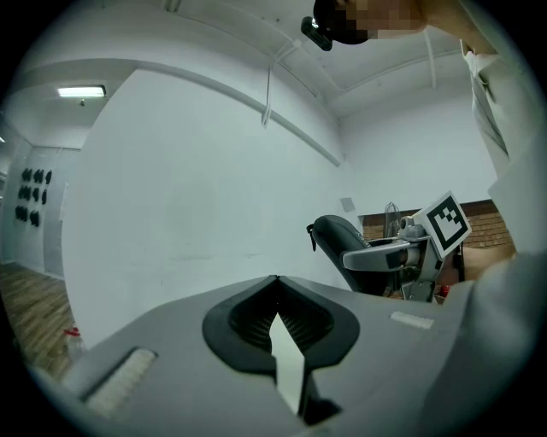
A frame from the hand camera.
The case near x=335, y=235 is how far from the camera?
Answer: 7.3 inches
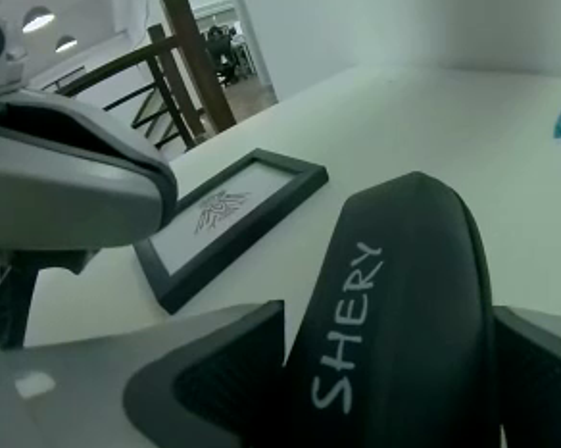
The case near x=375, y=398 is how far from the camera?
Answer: 2.6 inches
